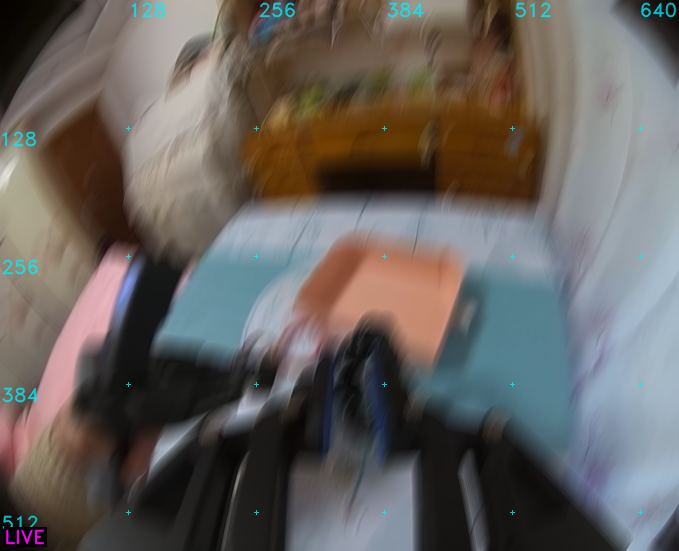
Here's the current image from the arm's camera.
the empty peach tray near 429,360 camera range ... 23.6 centimetres.
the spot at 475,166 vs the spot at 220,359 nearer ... The spot at 220,359.
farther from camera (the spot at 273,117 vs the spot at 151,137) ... The spot at 151,137.
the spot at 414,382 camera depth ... 25.9 centimetres.
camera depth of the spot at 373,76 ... 100.1 centimetres.
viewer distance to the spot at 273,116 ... 95.9 centimetres.
